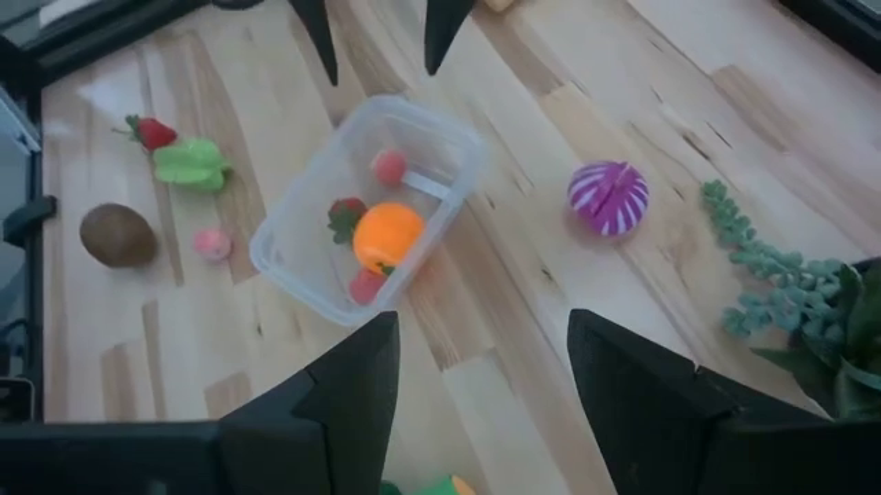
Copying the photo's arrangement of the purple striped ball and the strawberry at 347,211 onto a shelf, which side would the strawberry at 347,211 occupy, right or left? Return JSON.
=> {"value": "left"}
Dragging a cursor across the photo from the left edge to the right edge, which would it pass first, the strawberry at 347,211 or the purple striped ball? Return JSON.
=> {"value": "the strawberry"}
